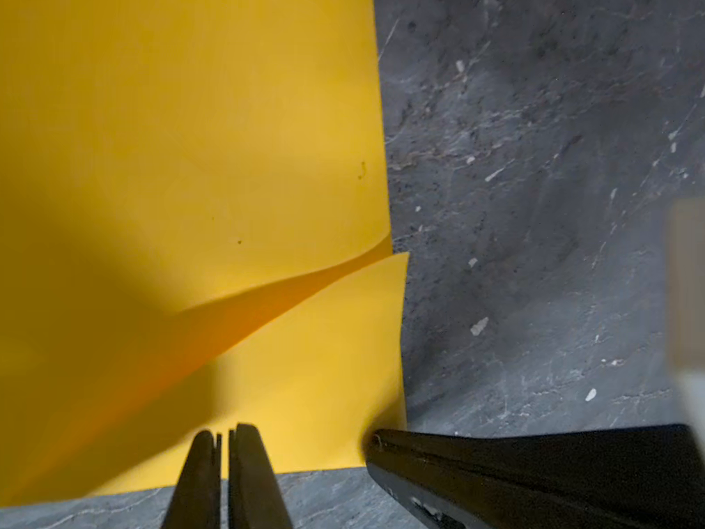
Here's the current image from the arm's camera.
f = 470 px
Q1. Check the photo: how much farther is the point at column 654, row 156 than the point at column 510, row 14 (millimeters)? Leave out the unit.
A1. 76

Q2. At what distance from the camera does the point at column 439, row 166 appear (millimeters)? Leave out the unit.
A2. 128

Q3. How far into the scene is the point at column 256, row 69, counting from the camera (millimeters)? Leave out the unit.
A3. 83

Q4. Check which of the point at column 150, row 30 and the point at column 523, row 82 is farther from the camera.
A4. point at column 523, row 82

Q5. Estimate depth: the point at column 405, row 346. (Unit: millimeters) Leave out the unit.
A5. 154

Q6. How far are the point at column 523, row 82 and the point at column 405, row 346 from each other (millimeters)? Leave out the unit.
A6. 76

